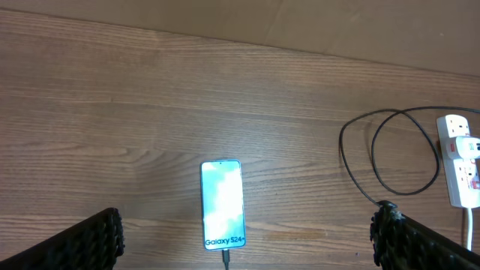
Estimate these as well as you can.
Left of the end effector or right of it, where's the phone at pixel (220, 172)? Left
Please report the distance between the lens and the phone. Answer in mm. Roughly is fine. 464 mm
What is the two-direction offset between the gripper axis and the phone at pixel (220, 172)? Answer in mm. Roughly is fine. Left by 38 mm; down by 194 mm
